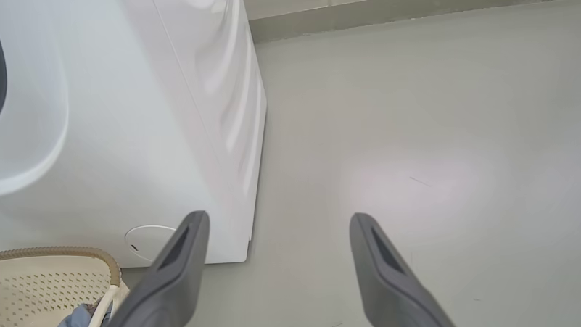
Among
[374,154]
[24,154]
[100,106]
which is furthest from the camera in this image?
[374,154]

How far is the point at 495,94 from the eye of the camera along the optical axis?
72.4 centimetres

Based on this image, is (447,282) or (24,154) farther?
(447,282)

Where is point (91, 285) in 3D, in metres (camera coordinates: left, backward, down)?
(0.272, -0.471, 0.167)

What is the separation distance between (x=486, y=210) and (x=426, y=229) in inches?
3.63

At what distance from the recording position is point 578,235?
0.49 m

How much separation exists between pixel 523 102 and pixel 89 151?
73.4cm

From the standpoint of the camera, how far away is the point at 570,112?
0.66 meters

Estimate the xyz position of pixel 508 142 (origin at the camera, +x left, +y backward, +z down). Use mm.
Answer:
(-370, -626, -35)

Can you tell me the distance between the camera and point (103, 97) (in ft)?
1.03

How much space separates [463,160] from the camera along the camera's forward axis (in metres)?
0.61

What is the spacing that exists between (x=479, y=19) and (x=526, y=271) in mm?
732

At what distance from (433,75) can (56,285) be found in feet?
2.65

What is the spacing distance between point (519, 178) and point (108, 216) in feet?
1.96

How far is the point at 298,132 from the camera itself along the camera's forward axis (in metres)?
0.74

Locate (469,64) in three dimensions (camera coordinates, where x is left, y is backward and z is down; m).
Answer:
(-0.396, -0.814, -0.220)

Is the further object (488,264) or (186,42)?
(488,264)

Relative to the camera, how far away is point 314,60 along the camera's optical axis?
0.95 metres

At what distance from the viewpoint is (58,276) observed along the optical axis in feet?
1.55

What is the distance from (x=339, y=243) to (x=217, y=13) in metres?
0.37

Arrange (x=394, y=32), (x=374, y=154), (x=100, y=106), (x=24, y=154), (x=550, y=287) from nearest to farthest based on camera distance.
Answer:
1. (x=100, y=106)
2. (x=24, y=154)
3. (x=550, y=287)
4. (x=374, y=154)
5. (x=394, y=32)

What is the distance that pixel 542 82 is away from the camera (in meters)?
0.72

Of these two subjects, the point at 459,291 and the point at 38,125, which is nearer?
the point at 38,125
